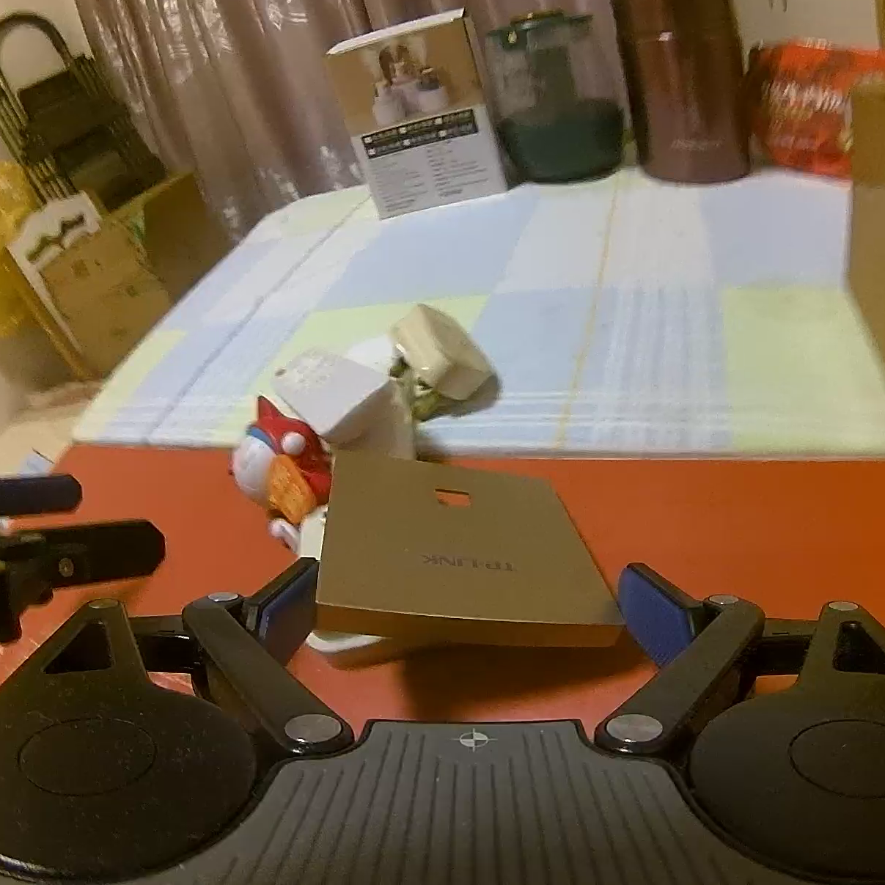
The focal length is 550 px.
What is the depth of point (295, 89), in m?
1.267
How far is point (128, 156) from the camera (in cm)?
143.0
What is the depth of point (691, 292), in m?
0.302
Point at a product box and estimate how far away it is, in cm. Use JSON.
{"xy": [407, 85], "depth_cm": 41.7}
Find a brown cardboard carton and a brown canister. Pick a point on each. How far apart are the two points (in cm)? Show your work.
Brown cardboard carton: pixel (431, 552), depth ~ 14.6 cm
Brown canister: pixel (676, 23), depth ~ 32.6 cm
Gap across the image ~ 40.7 cm
Depth gap = 32.6 - 14.6 = 18.0 cm
Distance = sqrt(gap across the image**2 + depth gap**2) = sqrt(40.7**2 + 18.0**2) = 44.5 cm
